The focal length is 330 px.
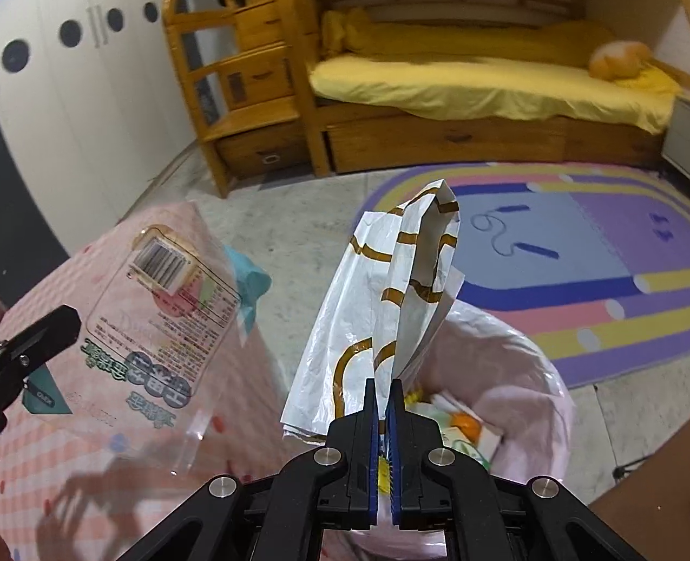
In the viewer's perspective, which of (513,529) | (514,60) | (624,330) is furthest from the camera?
(514,60)

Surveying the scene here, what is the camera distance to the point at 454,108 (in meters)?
1.00

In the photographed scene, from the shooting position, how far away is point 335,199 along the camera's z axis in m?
1.13

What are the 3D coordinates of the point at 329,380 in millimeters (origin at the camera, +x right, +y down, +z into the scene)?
(-7, 41, 132)

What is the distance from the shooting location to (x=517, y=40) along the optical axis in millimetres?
1510

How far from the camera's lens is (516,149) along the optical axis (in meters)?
1.09

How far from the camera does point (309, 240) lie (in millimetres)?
991

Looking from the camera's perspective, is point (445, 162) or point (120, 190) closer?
point (445, 162)

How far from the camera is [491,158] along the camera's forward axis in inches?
44.87

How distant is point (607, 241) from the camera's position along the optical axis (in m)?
0.75

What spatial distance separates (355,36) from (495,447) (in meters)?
1.97

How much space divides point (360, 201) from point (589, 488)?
1009 millimetres

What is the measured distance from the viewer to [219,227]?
118.0 cm

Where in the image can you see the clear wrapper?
(161, 331)

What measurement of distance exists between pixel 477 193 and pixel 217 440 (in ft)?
3.39

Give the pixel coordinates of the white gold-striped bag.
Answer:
(378, 320)

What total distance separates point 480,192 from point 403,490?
1.09 m

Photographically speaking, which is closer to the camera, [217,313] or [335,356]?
[335,356]

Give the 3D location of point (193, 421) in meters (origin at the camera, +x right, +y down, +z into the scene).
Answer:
(-0.113, 0.098, 0.210)
